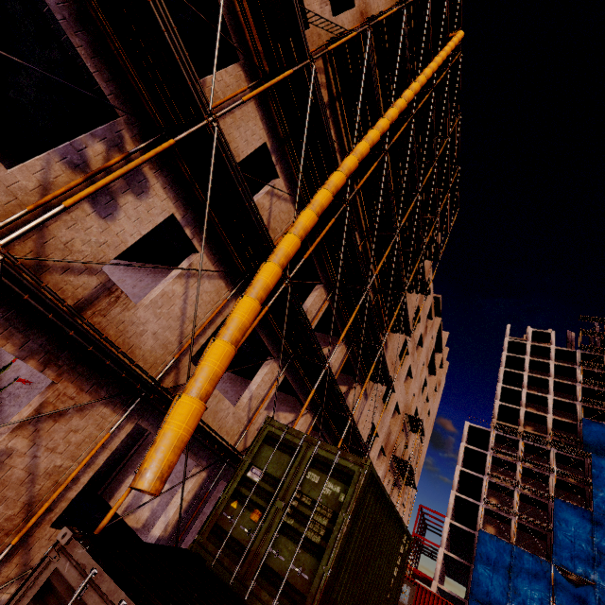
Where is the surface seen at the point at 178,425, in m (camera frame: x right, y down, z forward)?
(-1.65, 1.63, 4.01)

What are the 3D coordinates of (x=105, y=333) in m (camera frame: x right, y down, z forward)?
(-4.03, 0.63, 6.18)

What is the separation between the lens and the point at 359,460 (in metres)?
5.41

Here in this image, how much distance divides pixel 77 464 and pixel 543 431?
73.5m

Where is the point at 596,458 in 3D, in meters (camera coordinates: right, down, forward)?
(42.50, 22.58, 43.66)

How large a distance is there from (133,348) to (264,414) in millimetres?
9217

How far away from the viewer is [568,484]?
44.8m

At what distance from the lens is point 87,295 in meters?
5.83

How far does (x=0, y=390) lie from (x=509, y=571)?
2211 inches

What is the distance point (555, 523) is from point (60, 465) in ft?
190

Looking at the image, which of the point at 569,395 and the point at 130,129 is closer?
the point at 130,129

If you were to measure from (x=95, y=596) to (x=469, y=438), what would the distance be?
6830 cm

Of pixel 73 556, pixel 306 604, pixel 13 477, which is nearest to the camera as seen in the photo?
pixel 73 556

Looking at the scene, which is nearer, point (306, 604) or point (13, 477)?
point (306, 604)

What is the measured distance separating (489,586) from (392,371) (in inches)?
1478

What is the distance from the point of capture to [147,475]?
362 cm

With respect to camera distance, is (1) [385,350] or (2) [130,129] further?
(1) [385,350]

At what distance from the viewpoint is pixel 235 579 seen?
15.7 ft

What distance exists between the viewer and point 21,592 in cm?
291

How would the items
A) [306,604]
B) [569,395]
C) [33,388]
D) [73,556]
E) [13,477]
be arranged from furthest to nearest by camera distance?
1. [569,395]
2. [33,388]
3. [13,477]
4. [306,604]
5. [73,556]

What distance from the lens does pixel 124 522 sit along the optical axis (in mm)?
12859

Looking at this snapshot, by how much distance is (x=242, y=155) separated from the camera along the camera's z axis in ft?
27.9

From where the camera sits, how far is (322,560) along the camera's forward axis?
4.58 metres
